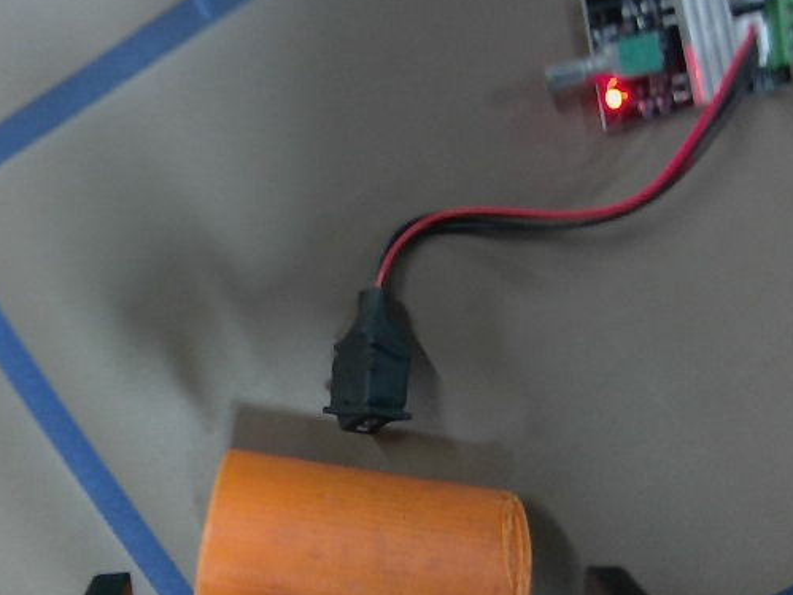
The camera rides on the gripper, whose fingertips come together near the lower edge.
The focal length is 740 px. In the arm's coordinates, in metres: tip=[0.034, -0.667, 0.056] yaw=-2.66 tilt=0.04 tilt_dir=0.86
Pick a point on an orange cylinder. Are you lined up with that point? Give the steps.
Orange cylinder: pixel (363, 556)
Going straight down, the gripper lands at: (349, 540)
Error right in the picture ≈ 0.004 m
Error up in the picture ≈ -0.004 m
Picture right, in the arm's axes = (cos(yaw), sin(yaw)) = (cos(-2.66), sin(-2.66)) = (-0.886, -0.463)
Picture up, in the arm's axes = (-sin(yaw), cos(yaw)) = (0.463, -0.886)
Move = error right * picture right + error up * picture up = 0.004 * (-0.886, -0.463) + (-0.004) * (0.463, -0.886) = (-0.005, 0.002) m
New position = tip + move = (0.034, -0.667) + (-0.005, 0.002) = (0.029, -0.665) m
Distance to move = sqrt((-0.005)^2 + 0.002^2) = 0.005 m
Lined up (within 0.02 m)? 0.005 < 0.02, so yes
